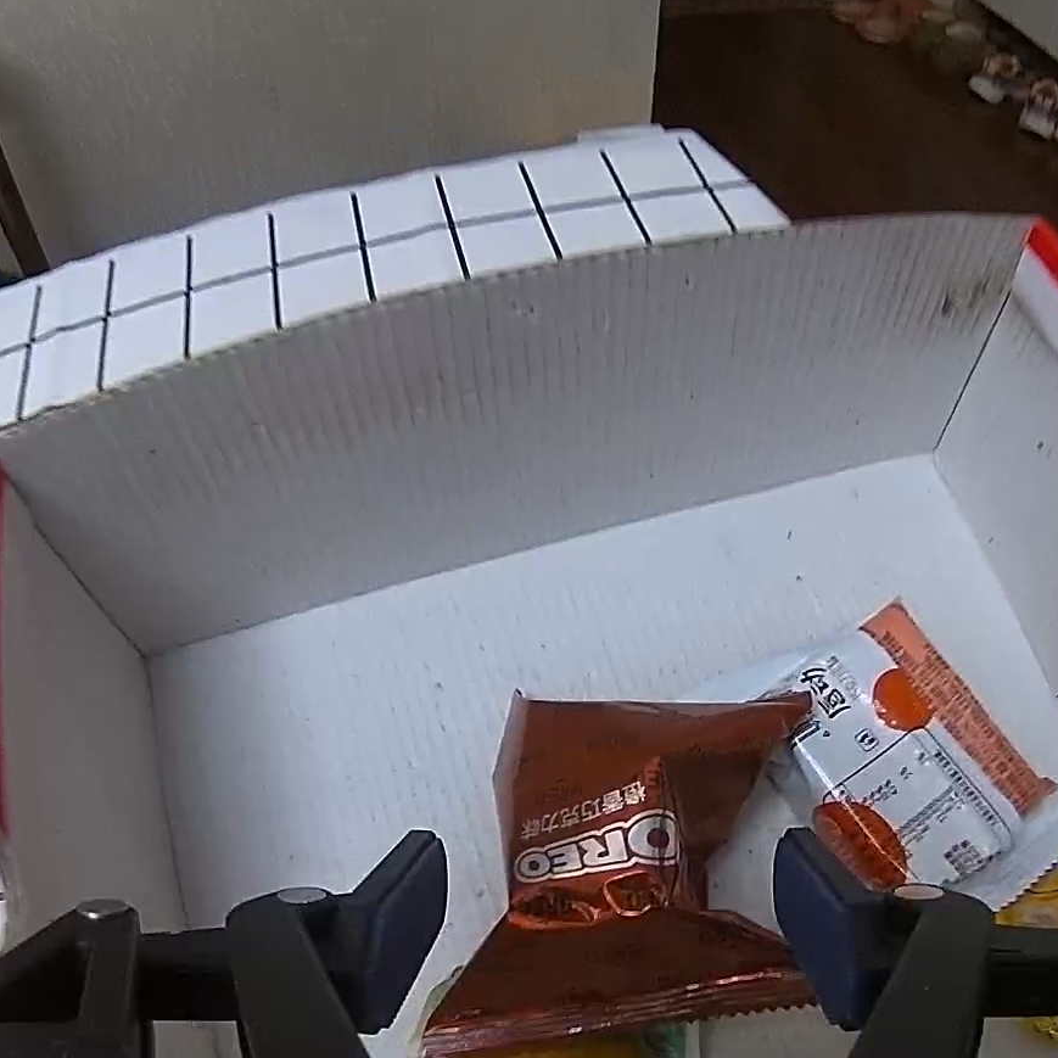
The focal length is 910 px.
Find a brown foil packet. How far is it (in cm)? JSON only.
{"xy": [617, 796], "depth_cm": 18.2}
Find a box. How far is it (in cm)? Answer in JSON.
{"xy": [266, 587], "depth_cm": 24.3}
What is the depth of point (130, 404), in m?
0.17
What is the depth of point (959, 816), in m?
0.21
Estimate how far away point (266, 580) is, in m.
0.24
